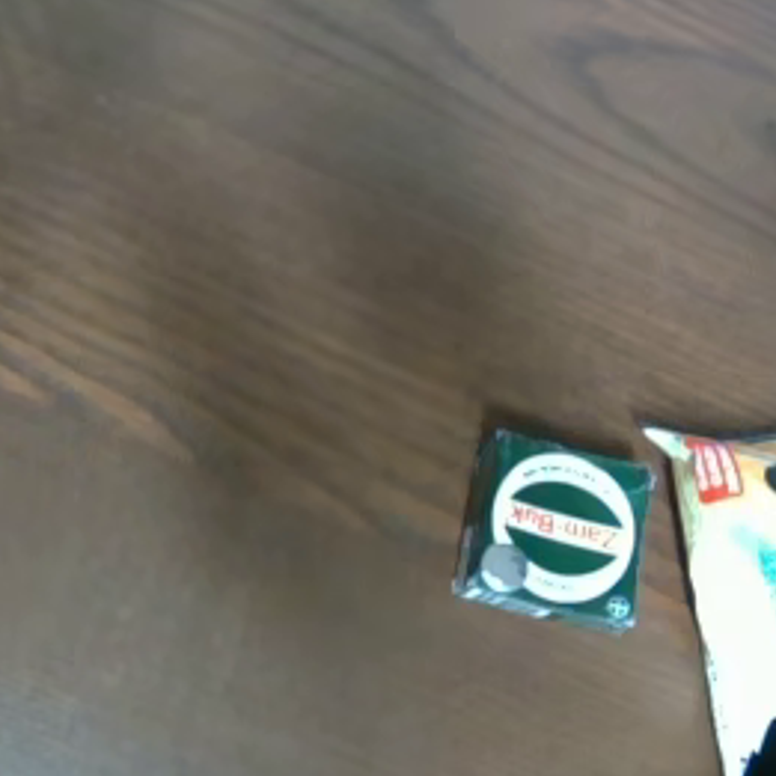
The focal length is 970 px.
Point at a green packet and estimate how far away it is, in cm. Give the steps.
Position in the image: (557, 500)
Endpoints: (469, 513), (641, 546)
Size in pixels = √((641 − 469)² + (546 − 513)²) = 175 px
Physical size ≈ 6.5 cm
Depth = focal length × physical size ÷ size in pixels = 970 × 6.5 ÷ 175 = 36.0 cm
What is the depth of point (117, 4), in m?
0.430
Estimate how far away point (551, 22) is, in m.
0.455
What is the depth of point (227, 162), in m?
0.414
